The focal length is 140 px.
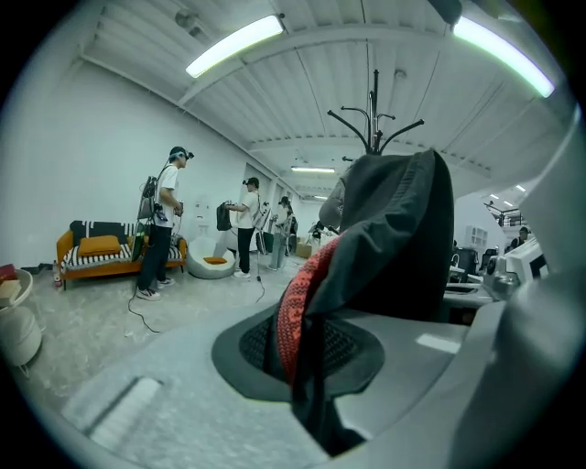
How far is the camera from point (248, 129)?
2.493 m

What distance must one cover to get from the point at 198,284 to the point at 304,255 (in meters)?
3.363

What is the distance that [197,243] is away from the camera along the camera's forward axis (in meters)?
2.139

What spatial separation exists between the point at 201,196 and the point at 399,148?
389.7 centimetres

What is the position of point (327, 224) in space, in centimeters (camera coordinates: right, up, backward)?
(14.8, 3.0, -56.9)

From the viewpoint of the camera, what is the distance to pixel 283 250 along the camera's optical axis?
2.952 metres

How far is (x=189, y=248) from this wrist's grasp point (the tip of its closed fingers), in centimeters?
244.5

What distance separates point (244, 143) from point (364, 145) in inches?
134.38

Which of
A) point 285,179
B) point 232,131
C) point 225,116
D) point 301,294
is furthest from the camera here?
point 285,179

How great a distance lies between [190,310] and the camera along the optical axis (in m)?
1.176

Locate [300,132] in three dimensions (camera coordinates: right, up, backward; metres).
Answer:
(0.176, 2.006, -2.424)

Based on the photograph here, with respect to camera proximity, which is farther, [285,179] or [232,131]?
[285,179]

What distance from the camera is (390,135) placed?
1820 millimetres

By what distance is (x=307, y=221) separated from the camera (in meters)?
5.067

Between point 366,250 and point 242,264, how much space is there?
8.179 ft

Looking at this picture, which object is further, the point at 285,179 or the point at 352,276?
the point at 285,179

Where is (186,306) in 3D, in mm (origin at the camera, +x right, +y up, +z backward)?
(-1171, -827, -1201)

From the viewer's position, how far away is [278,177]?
14.617 feet

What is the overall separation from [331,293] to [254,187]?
239.2 centimetres

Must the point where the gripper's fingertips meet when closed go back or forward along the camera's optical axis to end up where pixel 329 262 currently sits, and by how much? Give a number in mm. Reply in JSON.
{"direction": "back", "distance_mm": 28}

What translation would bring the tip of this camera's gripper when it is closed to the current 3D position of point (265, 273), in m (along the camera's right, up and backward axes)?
(-0.541, -0.796, -2.620)

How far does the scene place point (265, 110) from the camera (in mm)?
1894

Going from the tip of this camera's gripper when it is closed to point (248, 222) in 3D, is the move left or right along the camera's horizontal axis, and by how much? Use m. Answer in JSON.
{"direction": "left", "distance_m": 0.725}

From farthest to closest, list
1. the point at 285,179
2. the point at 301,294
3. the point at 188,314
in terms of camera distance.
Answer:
the point at 285,179
the point at 188,314
the point at 301,294

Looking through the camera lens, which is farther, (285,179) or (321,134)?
(285,179)

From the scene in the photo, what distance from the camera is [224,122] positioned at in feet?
7.357

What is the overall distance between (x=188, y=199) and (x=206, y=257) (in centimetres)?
115.7
